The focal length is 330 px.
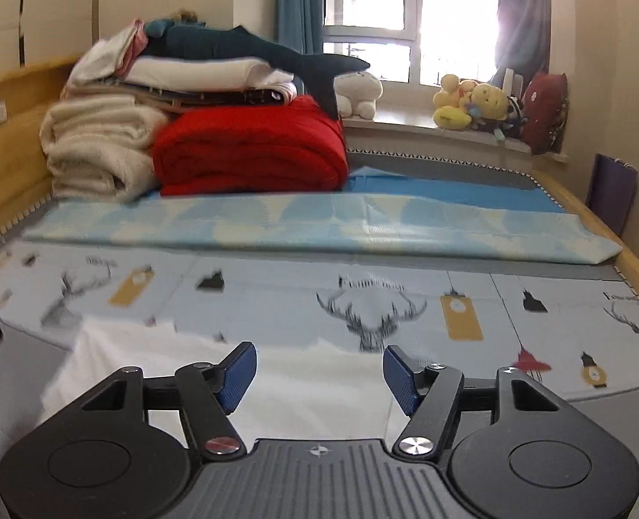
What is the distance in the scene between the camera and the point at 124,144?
88.8 cm

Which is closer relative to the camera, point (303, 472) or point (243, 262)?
point (303, 472)

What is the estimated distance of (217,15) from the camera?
1065 mm

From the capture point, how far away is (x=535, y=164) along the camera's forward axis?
117.9 centimetres

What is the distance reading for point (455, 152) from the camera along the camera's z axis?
4.078 ft

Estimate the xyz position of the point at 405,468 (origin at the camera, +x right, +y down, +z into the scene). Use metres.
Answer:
(0.015, 0.037, 0.049)

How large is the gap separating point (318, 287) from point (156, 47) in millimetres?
1039

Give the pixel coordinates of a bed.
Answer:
[631,259]

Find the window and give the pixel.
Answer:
(367, 26)

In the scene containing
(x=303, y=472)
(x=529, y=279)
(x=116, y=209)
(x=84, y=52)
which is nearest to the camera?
(x=303, y=472)

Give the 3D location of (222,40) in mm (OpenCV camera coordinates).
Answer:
(-322, -735, 884)

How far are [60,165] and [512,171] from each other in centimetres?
184.2

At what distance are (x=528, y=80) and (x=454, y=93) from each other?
58.6 cm

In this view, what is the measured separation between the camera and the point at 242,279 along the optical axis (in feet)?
1.991

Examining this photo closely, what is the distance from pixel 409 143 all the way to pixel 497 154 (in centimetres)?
38.9

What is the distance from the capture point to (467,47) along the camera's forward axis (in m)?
1.654

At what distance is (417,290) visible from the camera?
1.882ft

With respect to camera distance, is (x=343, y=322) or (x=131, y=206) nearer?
(x=343, y=322)

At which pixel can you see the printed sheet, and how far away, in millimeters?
(279, 290), 578 millimeters

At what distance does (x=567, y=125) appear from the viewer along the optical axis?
3.401 ft
